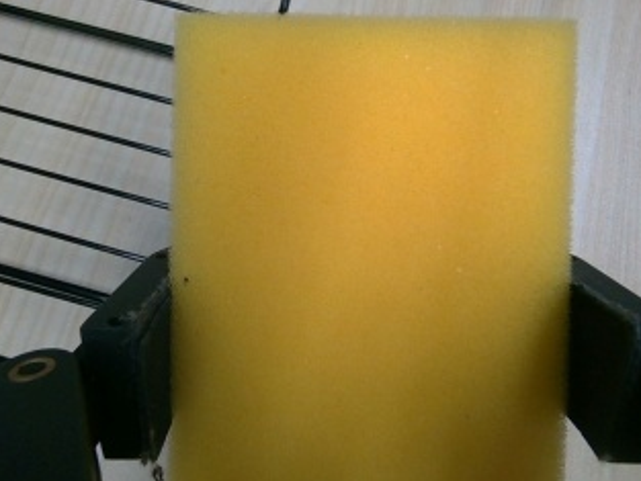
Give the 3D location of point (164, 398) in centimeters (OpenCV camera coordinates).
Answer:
(-2.7, 2.7, 7.6)

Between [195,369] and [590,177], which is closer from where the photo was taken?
[195,369]

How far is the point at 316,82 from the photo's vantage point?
0.229 ft

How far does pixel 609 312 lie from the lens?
2.79 inches

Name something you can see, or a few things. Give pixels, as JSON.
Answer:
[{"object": "sponge", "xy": [373, 250]}]

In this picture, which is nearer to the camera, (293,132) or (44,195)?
(293,132)

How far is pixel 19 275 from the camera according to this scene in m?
0.171

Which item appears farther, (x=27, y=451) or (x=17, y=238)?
(x=17, y=238)

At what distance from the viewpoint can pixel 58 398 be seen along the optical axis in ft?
0.192

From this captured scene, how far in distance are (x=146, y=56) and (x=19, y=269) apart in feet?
0.331

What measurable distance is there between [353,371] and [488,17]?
0.184 metres

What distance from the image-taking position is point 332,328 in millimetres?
74

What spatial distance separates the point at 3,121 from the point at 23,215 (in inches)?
1.65

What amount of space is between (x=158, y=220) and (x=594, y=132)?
0.185 metres

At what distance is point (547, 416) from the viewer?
7.8 cm

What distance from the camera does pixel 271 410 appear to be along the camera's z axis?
0.249ft

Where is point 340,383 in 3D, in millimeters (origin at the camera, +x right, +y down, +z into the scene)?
(3, 24, 75)

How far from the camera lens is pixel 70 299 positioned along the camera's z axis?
0.169m
